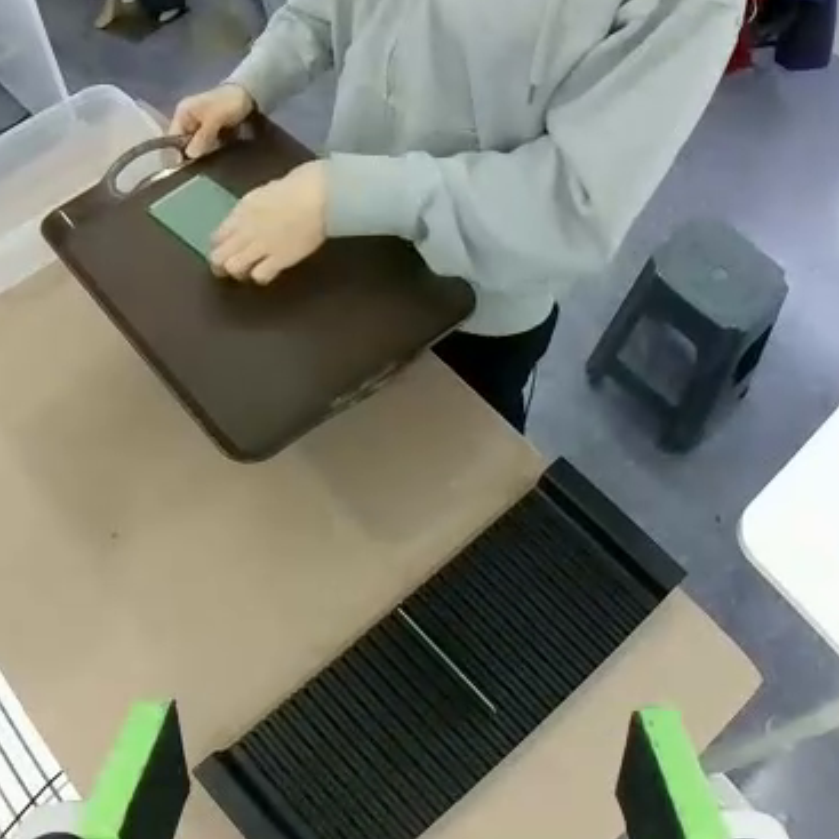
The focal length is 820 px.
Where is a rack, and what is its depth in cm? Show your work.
Pixel: (346, 782)
Opposite edges: (387, 616), (506, 755)
Apparent size = √((506 - 387)² + (755 - 616)²) = 183 px
Real size ≈ 17.5 cm
Distance from the camera = focal length × real size / apparent size = 820 × 17.5 / 183 = 78.4 cm
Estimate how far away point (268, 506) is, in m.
0.86
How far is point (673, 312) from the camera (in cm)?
163.3
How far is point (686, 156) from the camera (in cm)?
232.5
